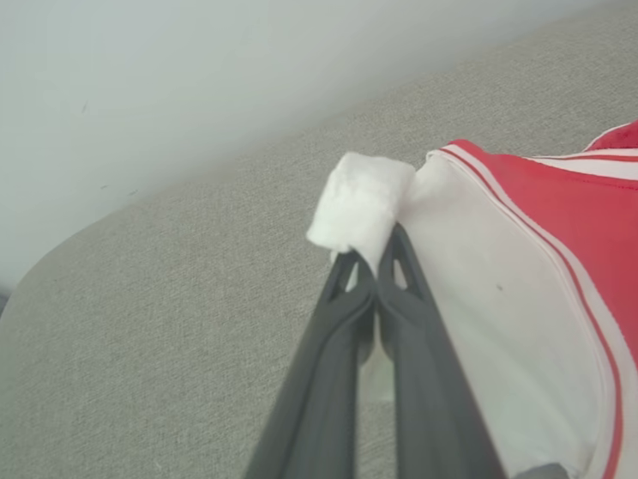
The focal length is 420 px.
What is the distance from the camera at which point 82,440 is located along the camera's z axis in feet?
1.037

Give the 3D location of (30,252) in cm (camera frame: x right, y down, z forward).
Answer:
(-43.0, 1.8, 70.7)

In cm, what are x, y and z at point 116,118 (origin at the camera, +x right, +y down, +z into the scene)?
(-25.0, -15.2, 55.7)

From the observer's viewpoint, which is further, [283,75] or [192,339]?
[283,75]

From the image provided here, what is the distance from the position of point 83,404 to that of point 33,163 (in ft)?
1.271

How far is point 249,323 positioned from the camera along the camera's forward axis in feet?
1.008

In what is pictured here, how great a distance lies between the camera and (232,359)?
29.8cm

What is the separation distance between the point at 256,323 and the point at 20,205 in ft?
1.646

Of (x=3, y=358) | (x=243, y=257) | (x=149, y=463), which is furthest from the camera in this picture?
(x=3, y=358)

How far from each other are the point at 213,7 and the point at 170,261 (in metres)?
0.290

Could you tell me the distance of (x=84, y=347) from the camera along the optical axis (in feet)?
1.205

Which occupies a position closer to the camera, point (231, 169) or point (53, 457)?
point (53, 457)

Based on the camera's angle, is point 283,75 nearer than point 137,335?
No

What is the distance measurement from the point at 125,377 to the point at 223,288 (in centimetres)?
8.8

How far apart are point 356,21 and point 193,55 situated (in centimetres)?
20.0

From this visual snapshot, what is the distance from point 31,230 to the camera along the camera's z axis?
67.4cm

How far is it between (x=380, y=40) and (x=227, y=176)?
273 millimetres

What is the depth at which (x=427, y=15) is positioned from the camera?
1.660 feet

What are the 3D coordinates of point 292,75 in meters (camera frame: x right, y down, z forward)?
(-0.035, -0.215, 0.547)

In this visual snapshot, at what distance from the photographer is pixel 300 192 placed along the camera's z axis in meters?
0.363

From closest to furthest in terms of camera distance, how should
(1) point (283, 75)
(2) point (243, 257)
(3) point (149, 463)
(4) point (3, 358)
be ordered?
1. (3) point (149, 463)
2. (2) point (243, 257)
3. (4) point (3, 358)
4. (1) point (283, 75)

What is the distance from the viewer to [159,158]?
0.612m

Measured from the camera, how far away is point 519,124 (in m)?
0.306
